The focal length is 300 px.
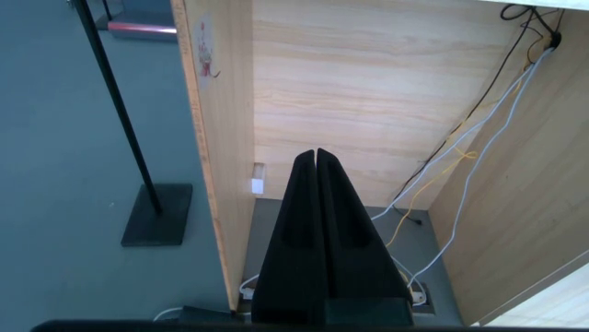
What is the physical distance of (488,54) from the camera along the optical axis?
0.827m

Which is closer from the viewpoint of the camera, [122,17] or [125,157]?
[125,157]

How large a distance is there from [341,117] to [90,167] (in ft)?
3.396

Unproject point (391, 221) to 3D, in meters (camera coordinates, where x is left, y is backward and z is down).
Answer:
(-0.396, -1.248, 0.196)

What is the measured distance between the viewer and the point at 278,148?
107.8cm

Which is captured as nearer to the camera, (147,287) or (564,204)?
(564,204)

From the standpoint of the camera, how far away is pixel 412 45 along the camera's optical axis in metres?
0.811

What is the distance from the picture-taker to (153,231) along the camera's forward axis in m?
1.091

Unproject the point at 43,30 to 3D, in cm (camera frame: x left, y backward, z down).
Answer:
(149.1, -184.0, -85.2)

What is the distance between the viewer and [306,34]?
79.4 cm

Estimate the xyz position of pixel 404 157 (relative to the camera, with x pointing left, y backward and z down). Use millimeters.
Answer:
(-396, -1103, -58)

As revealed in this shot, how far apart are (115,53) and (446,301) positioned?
204.9cm

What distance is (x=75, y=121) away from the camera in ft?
4.631

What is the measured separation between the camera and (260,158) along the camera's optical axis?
111.2 centimetres

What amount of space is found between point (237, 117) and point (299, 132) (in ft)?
1.169

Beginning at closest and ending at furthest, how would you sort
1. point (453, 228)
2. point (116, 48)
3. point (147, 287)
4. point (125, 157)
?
point (147, 287) → point (453, 228) → point (125, 157) → point (116, 48)

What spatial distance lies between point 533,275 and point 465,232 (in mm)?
262

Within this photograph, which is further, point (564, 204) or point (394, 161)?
point (394, 161)

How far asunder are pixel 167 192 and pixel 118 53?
1088mm

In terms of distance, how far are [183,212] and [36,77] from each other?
1.190 metres

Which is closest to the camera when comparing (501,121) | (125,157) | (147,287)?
(501,121)

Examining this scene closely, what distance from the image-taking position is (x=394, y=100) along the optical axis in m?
0.931

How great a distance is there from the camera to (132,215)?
1.122m
